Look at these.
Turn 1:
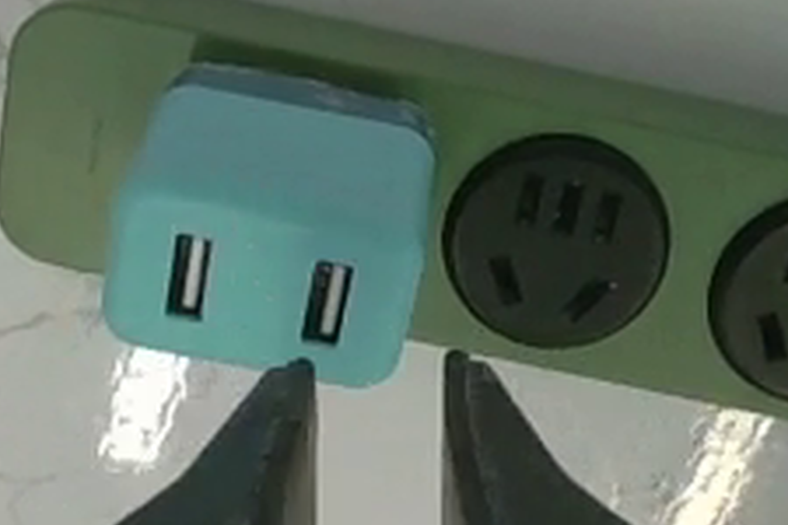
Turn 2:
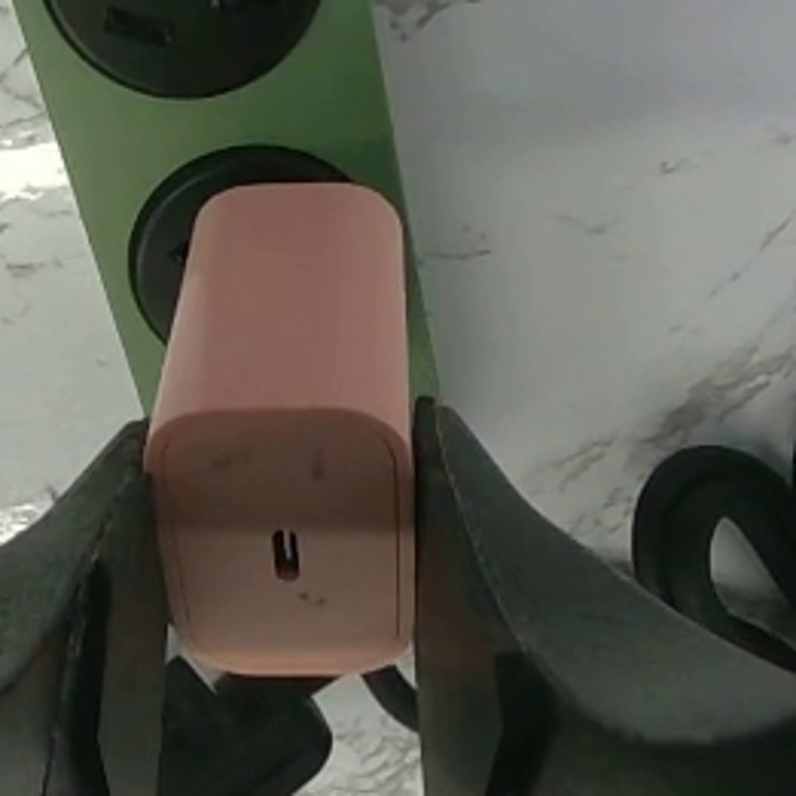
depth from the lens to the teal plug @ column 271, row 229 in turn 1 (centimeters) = 17.3
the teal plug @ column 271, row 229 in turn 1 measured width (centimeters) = 4.0
